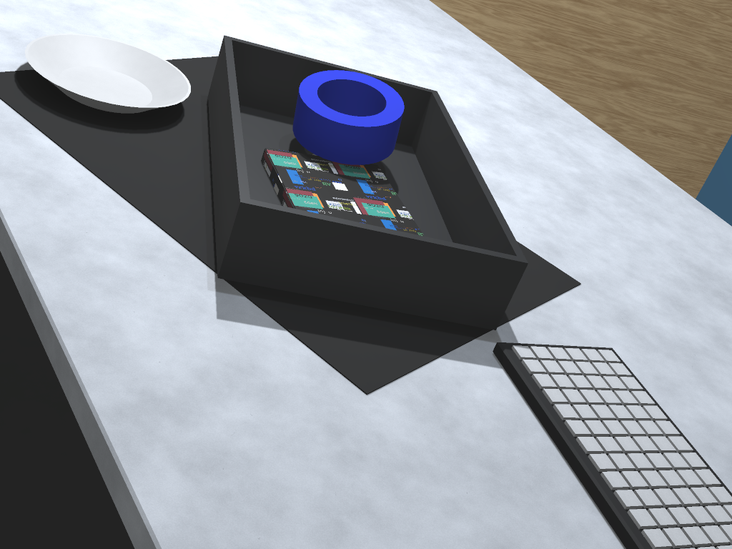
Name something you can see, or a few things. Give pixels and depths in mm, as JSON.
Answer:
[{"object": "plate", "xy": [107, 73], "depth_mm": 1094}]

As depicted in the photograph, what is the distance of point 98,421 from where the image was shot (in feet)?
2.123

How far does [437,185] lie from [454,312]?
24.8cm

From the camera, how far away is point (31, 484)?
5.866 feet

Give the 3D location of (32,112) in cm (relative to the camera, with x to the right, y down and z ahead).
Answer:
(-32.6, -15.8, 96.9)

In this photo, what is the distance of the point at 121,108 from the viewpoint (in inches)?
39.53

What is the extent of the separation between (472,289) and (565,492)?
0.686 feet

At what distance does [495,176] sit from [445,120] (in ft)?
0.470

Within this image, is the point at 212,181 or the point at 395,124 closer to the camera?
the point at 212,181

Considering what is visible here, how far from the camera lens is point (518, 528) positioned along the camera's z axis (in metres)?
0.691

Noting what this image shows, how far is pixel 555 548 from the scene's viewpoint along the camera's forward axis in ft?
2.250

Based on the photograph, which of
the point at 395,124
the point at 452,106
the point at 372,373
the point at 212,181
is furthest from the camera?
the point at 452,106

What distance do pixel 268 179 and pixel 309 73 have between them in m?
0.189

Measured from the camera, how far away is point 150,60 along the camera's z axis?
112.1 cm

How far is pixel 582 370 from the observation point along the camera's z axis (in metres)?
0.866

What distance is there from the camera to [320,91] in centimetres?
108.3

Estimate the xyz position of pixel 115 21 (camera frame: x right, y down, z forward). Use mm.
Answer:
(-315, -318, 1245)

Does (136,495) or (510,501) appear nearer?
(136,495)
